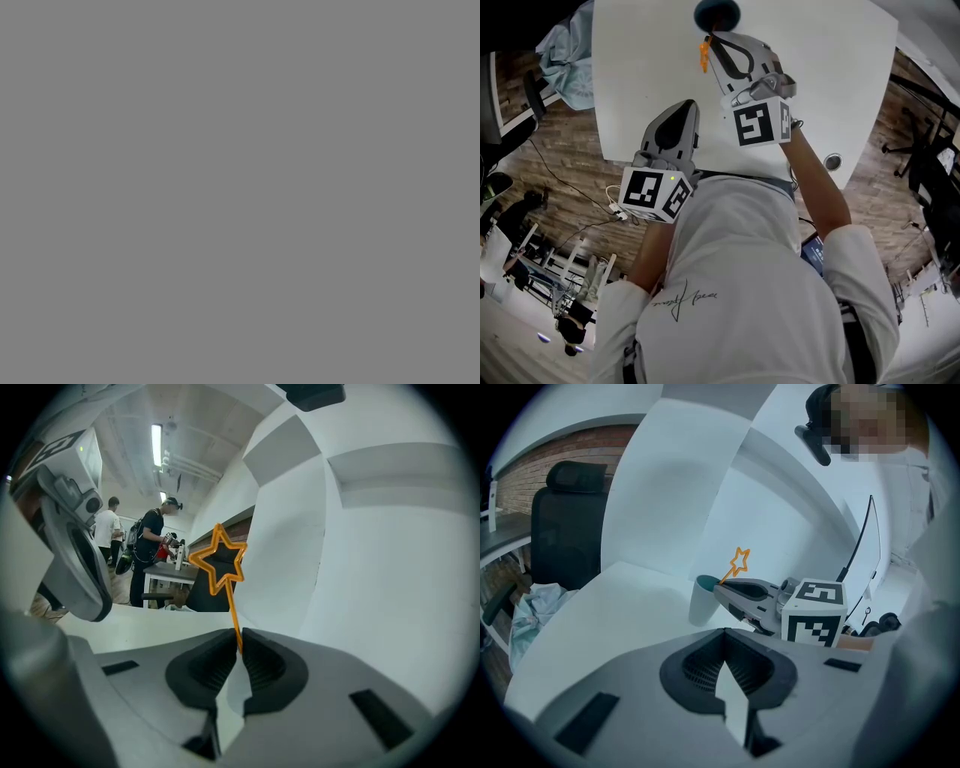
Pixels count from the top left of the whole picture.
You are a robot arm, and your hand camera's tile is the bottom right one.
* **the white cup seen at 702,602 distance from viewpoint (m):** 0.240
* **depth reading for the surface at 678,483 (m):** 0.300
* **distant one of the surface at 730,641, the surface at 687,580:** surface at 687,580
